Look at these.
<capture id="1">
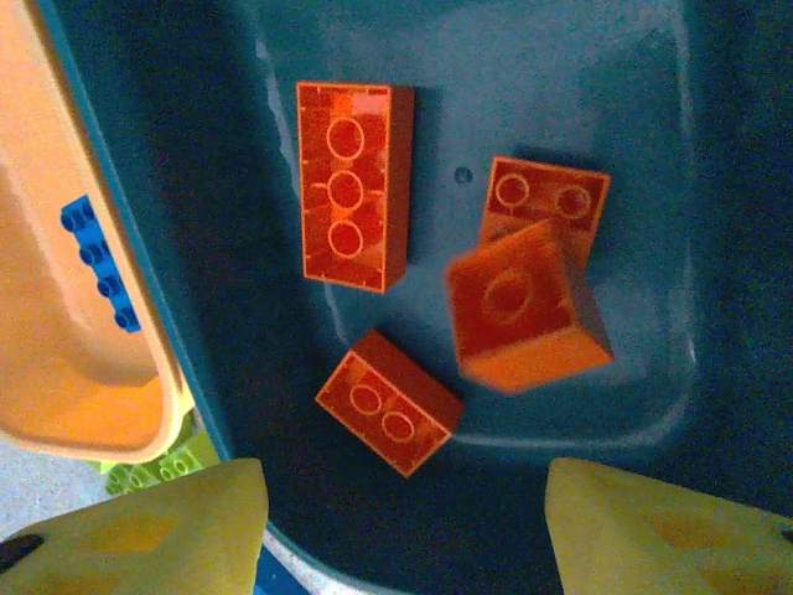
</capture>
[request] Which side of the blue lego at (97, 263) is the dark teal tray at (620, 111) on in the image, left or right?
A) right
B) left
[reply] A
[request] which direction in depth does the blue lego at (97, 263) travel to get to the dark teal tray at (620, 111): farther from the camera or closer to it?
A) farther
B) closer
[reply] B
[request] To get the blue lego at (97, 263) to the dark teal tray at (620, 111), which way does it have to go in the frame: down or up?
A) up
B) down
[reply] A
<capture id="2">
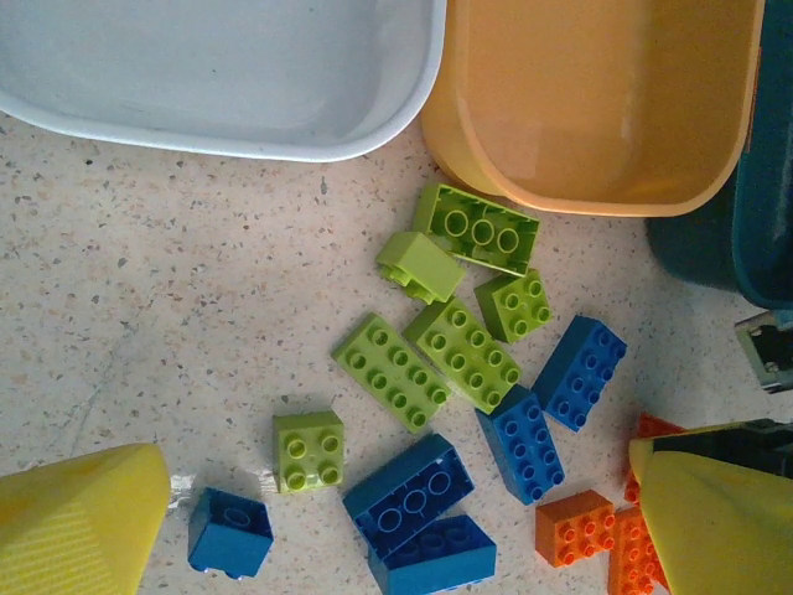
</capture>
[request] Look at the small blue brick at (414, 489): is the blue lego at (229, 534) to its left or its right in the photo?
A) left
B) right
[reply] A
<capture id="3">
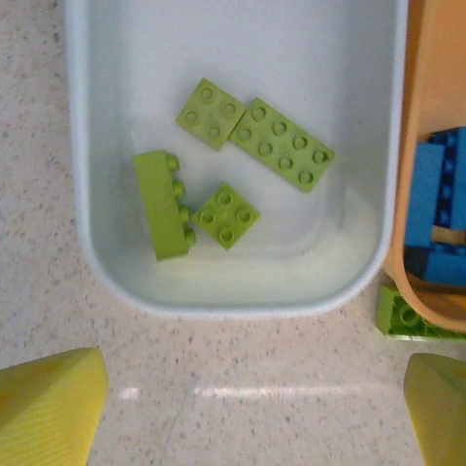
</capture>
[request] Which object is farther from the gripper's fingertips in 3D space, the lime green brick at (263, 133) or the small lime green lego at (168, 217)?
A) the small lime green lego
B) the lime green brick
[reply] B
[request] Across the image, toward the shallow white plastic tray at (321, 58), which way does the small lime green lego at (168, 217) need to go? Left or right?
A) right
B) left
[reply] A
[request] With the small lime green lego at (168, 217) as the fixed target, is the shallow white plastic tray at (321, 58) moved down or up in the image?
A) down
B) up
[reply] A
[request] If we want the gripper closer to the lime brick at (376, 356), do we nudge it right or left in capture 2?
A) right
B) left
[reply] B
